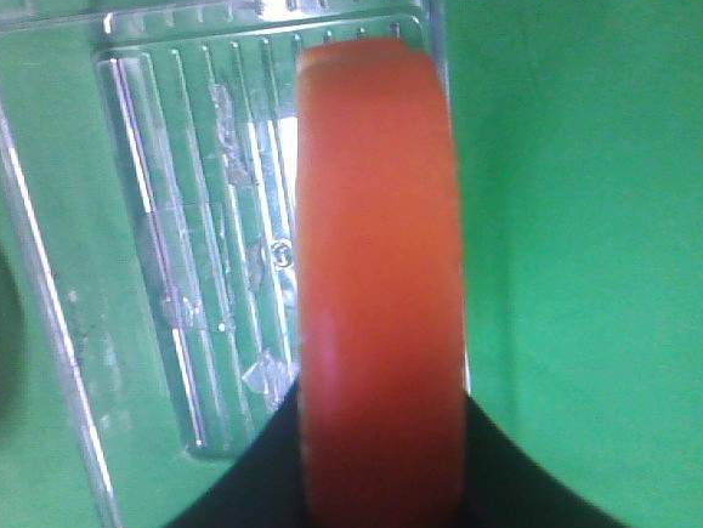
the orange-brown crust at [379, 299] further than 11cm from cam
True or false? false
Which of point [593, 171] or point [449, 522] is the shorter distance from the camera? point [449, 522]
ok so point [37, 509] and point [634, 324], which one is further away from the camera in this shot point [37, 509]
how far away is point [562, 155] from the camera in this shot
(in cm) 20.2
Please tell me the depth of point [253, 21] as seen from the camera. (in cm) 20.8
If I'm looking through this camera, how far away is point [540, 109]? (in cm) 19.9
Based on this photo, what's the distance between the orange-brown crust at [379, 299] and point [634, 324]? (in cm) 17.6
